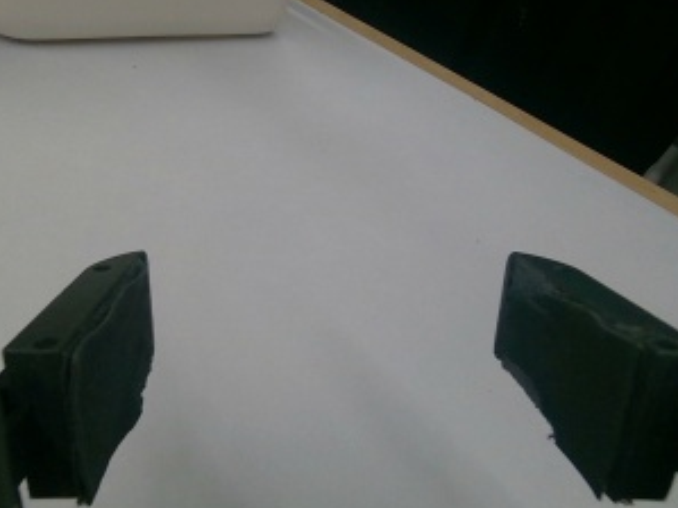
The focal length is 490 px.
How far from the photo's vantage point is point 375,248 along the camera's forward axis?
24.7 centimetres

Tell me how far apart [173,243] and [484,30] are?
55.69 inches

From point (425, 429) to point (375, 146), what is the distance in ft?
0.66

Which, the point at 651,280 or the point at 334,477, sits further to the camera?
the point at 651,280

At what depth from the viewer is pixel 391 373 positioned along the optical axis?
0.630 feet

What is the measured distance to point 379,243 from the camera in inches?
9.88

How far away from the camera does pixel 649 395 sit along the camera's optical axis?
6.9 centimetres

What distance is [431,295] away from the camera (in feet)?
0.76

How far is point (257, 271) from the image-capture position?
21.1 centimetres

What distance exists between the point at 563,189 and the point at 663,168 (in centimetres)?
136.2

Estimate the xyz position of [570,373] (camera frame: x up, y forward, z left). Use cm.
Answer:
(-1.8, 8.1, -3.5)

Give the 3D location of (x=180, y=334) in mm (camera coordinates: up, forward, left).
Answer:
(-29, 175, 58)

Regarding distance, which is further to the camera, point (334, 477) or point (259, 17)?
point (259, 17)

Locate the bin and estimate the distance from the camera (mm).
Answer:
[121,5], 318 mm

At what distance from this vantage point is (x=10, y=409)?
61mm

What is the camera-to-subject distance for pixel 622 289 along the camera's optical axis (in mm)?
282

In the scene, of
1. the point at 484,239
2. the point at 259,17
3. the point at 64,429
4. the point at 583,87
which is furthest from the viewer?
the point at 583,87

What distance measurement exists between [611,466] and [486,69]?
153.1 centimetres
